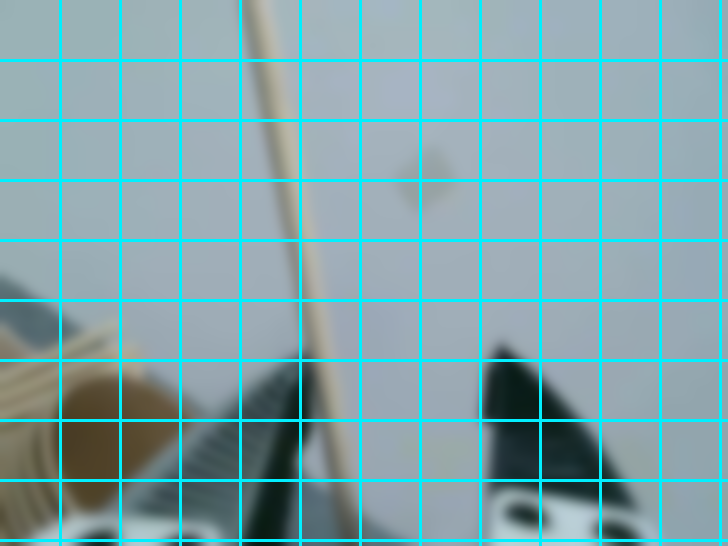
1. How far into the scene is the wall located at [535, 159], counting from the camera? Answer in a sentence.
Looking through the camera, the wall located at [535, 159] is about 18.3 inches away.
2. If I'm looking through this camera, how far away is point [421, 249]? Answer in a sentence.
In camera coordinates, point [421, 249] has a depth of 19.1 inches.
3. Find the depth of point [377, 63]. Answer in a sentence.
The distance from the camera to point [377, 63] is 17.6 inches.
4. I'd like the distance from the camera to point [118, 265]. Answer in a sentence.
From the lens, point [118, 265] is about 20.1 inches away.
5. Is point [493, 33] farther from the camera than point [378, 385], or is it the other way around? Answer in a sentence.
Ranking point [493, 33] and point [378, 385] by depth, the farther comes out as point [378, 385].
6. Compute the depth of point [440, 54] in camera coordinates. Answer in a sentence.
The depth of point [440, 54] is 17.5 inches.
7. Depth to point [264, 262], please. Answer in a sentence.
The camera is separated from point [264, 262] by 19.9 inches.
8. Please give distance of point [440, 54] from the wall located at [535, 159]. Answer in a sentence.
The real-world distance between point [440, 54] and the wall located at [535, 159] is approximately 4.9 inches.
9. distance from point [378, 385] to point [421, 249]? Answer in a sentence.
The distance separating point [378, 385] and point [421, 249] is roughly 5.7 inches.
